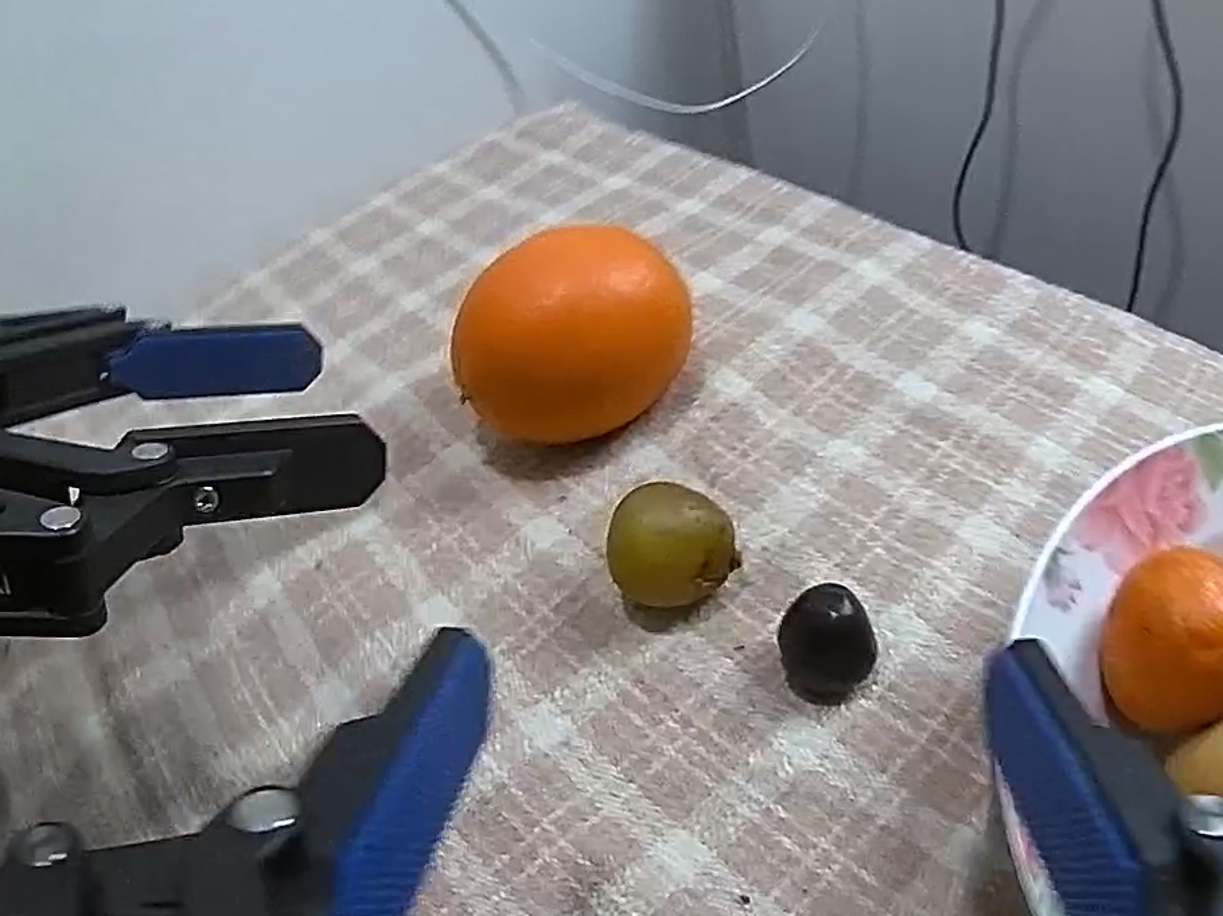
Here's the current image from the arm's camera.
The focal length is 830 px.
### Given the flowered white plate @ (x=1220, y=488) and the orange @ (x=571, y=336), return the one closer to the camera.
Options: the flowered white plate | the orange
the flowered white plate

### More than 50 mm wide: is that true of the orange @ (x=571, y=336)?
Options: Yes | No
Yes

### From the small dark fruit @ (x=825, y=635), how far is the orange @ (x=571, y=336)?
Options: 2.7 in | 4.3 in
4.3 in

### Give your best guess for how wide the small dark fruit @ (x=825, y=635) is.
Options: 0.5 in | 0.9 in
0.9 in

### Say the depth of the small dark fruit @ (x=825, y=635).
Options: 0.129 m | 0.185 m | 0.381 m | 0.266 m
0.185 m

